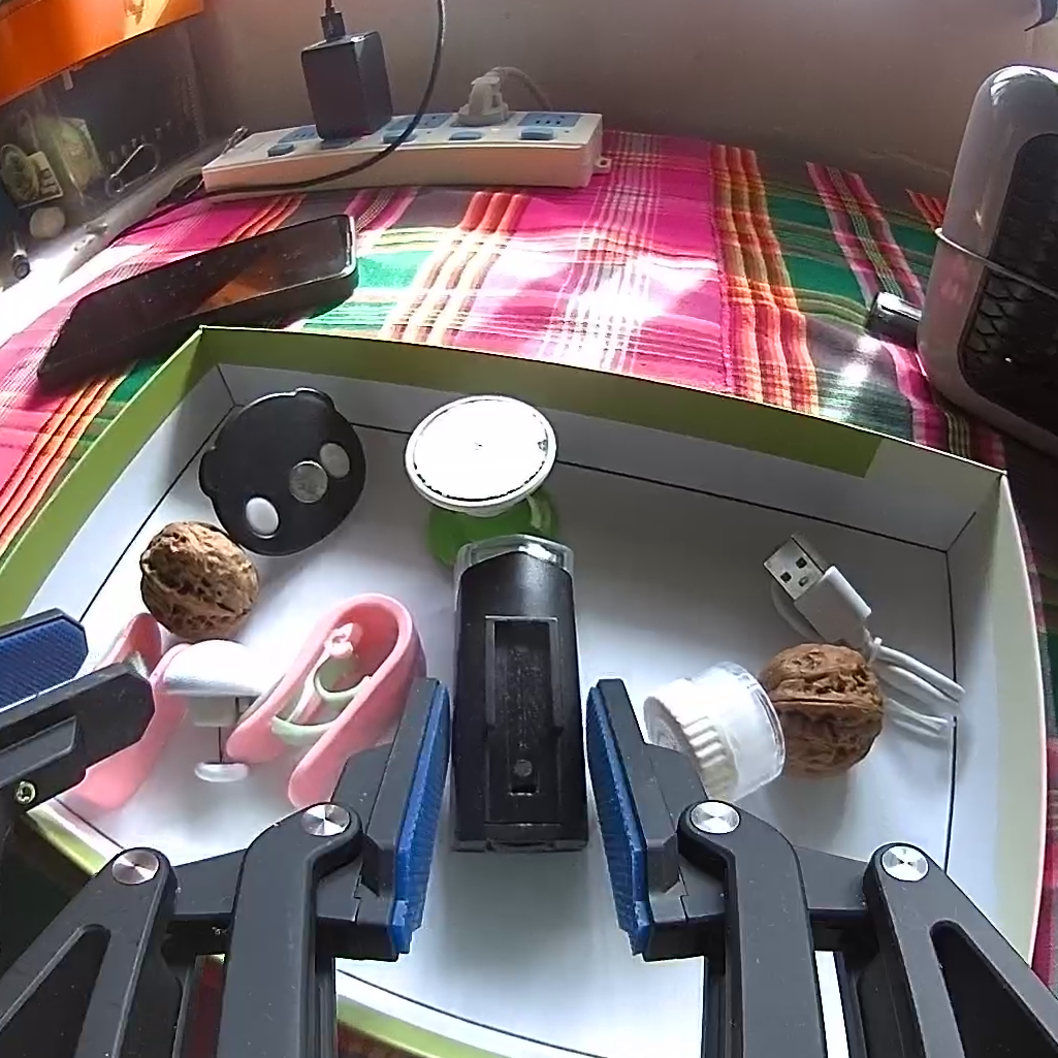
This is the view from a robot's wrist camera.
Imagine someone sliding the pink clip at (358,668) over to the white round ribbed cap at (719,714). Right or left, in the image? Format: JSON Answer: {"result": "right"}
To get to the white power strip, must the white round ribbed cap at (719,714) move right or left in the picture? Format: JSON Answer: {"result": "left"}
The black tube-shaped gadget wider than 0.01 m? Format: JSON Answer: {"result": true}
